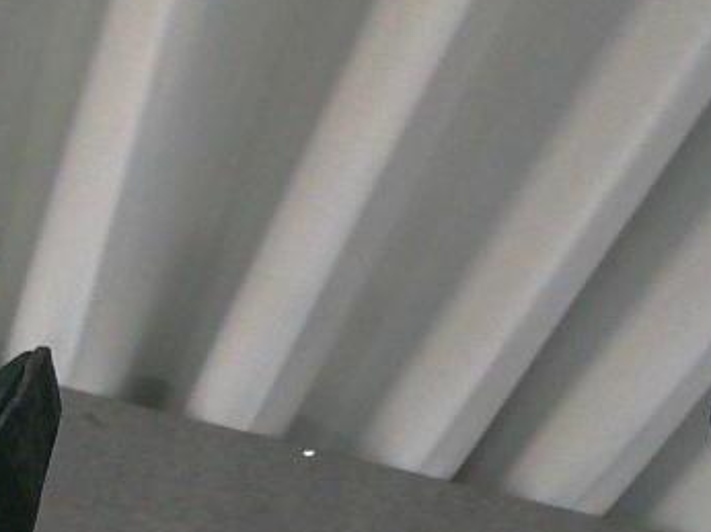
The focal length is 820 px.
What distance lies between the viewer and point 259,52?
50.1cm

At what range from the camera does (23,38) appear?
1.589 feet

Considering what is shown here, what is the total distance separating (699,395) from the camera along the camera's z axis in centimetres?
69.4

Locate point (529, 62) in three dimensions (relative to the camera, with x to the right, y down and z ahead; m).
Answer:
(0.114, -0.135, 0.542)

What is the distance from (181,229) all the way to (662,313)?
1.213 feet

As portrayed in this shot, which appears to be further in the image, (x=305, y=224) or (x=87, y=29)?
(x=305, y=224)

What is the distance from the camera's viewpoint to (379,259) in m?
0.59

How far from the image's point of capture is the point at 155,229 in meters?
0.54

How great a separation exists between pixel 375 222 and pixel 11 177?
0.25m

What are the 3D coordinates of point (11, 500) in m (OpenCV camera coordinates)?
(-0.037, 0.025, 0.087)

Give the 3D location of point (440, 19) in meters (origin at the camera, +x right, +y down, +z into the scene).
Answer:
(0.049, -0.141, 0.464)

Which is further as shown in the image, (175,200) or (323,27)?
(175,200)

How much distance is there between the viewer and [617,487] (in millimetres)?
757

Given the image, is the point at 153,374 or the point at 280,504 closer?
the point at 280,504

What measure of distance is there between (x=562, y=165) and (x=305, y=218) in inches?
6.92

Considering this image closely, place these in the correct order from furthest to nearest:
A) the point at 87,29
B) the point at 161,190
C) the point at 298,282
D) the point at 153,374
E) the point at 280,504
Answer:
the point at 153,374 > the point at 280,504 > the point at 298,282 > the point at 161,190 > the point at 87,29

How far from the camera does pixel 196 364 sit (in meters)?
0.65

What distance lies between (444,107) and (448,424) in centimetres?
26.6

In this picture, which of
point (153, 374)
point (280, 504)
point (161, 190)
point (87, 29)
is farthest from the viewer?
point (153, 374)

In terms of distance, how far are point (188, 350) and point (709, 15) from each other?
43.5 centimetres

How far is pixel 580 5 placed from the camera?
20.50 inches

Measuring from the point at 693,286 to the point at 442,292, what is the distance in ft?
0.61

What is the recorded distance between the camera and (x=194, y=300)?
0.62 metres
